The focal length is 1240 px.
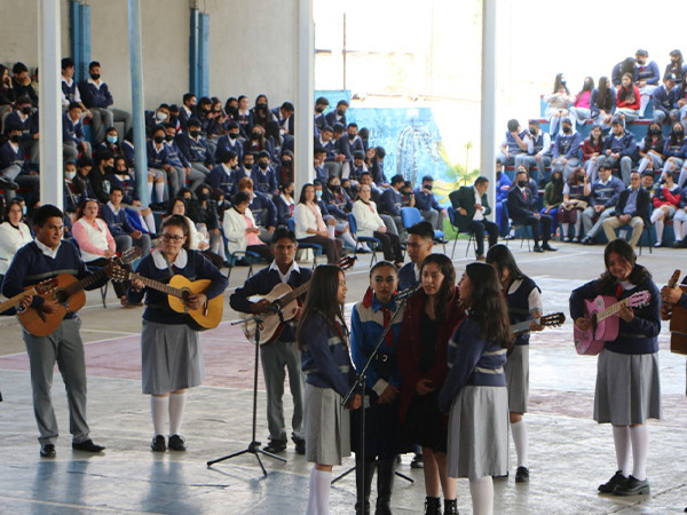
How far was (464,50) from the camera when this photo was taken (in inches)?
1715

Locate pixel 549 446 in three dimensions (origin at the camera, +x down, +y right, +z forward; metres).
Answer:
(1.43, 1.55, 9.33)

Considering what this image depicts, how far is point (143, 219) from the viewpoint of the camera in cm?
2051

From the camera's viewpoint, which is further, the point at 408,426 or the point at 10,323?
the point at 10,323

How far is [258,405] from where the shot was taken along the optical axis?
10.7 meters

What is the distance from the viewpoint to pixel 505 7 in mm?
42032

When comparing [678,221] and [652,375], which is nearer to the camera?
[652,375]

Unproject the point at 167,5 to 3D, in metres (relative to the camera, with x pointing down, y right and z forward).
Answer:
(-5.70, -3.97, 27.91)

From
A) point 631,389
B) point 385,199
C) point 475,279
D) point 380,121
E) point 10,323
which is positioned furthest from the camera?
point 380,121

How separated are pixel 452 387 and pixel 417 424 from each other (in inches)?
18.0

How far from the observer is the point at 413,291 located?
684 cm

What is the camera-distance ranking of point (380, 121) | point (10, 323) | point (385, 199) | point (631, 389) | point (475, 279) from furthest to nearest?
point (380, 121), point (385, 199), point (10, 323), point (631, 389), point (475, 279)

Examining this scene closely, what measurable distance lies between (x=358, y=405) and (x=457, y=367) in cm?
61

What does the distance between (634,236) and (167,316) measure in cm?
1851

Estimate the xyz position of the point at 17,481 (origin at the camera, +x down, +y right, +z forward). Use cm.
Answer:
(150, -218, 824)

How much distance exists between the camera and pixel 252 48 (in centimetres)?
3065

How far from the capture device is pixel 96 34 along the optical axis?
1024 inches

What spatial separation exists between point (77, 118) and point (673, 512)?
16.9 metres

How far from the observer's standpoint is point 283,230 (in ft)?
30.5

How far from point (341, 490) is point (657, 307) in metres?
2.38

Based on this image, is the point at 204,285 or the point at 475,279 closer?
the point at 475,279

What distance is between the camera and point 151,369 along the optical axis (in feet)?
29.9

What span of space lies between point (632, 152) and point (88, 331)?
1870 cm
